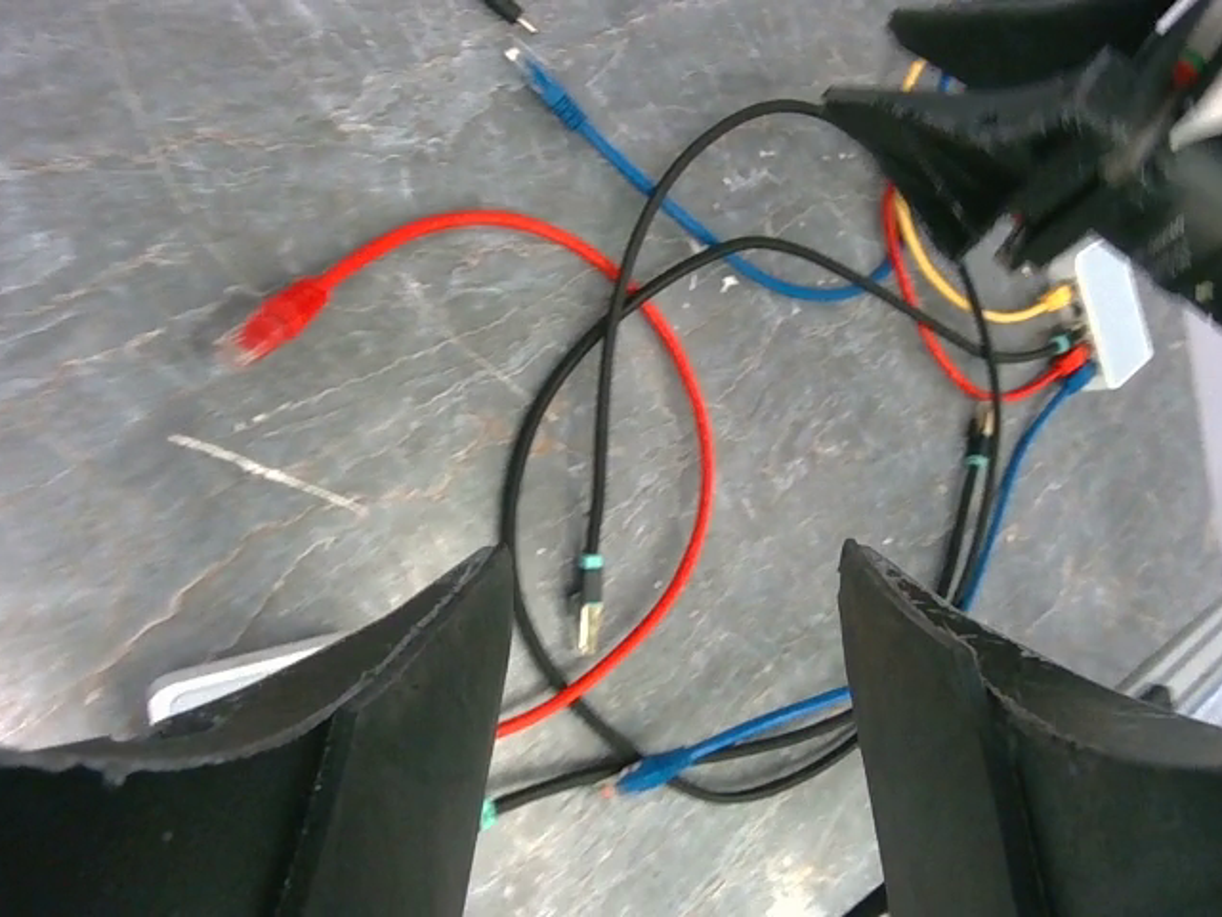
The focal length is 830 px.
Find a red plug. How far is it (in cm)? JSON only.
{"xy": [289, 310], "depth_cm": 28.6}
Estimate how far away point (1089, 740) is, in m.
0.07
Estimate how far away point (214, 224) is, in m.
0.29
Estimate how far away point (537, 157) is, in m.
0.36
